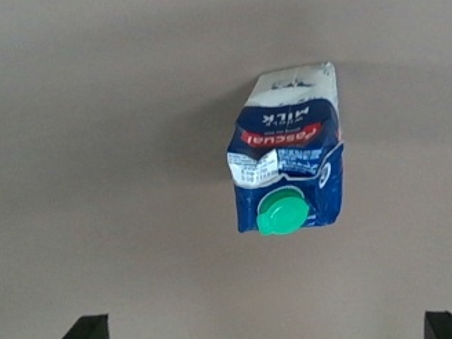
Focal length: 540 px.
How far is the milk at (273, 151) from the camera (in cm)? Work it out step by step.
Physical span ≈ 8.1 cm
Edge pixels: (226, 157), (344, 144)
Span in the image = √((344 - 226)² + (157 - 144)²) = 119 px
Depth = focal length × physical span / span in the image = 540 × 8.1 / 119 = 36.8 cm
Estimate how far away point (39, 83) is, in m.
0.53
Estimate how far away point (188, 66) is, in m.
0.52
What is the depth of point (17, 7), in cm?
50.0
